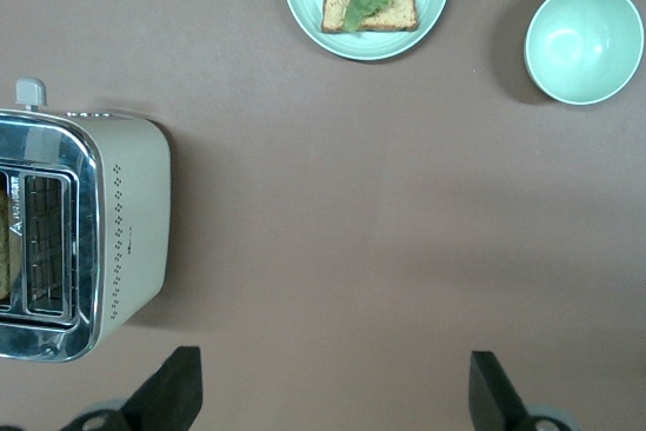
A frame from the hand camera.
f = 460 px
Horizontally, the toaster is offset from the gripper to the left.
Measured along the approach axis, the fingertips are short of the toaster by 0.268 m.
